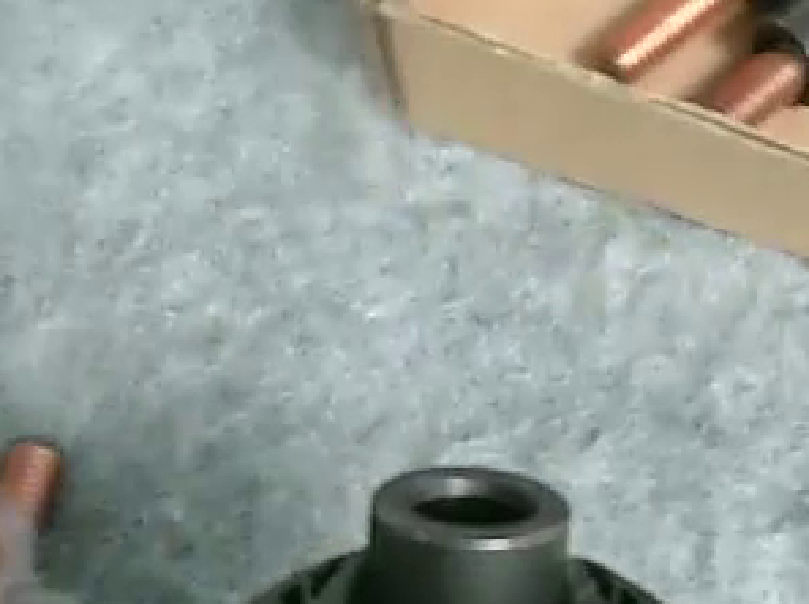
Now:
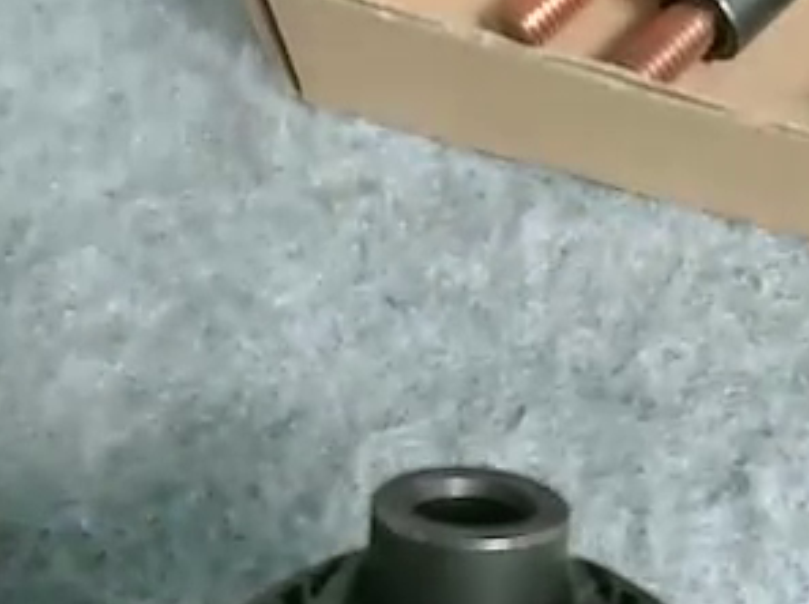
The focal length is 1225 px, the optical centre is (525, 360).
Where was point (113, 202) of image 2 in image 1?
[218, 210]
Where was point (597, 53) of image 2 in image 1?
[690, 93]
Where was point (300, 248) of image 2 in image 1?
[393, 264]
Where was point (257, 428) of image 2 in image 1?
[344, 433]
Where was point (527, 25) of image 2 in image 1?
[622, 63]
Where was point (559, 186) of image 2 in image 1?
[643, 218]
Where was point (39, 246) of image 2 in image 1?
[146, 248]
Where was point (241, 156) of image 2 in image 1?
[341, 173]
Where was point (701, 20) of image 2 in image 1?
[791, 67]
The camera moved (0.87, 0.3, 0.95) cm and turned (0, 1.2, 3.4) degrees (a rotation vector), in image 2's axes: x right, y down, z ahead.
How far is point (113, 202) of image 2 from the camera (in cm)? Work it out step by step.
In image 1: (218, 210)
Lens distortion: small
With the camera's turn undone = (218, 210) rotated by (0, -1.2, -3.4) degrees = (182, 229)
Disparity in x = 182 - 113 = 69 px
Pixels from centre = 182 - 525 = -343 px
Depth = (focal length * move right - pixels from centre * move ahead) / disparity = (1225 * 0.87 - (-343) * 0.95) / 69 = (1065.75 - (-325.85)) / 69 = 1391.6 / 69 = 20.2 cm
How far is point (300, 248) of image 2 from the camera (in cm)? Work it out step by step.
In image 1: (393, 264)
Lens distortion: small
With the camera's turn undone = (393, 264) rotated by (0, -1.2, -3.4) degrees = (362, 273)
Disparity in x = 362 - 300 = 62 px
Pixels from centre = 362 - 525 = -163 px
Depth = (focal length * move right - pixels from centre * move ahead) / disparity = (1225 * 0.87 - (-163) * 0.95) / 62 = (1065.75 - (-154.85)) / 62 = 1220.6 / 62 = 19.7 cm
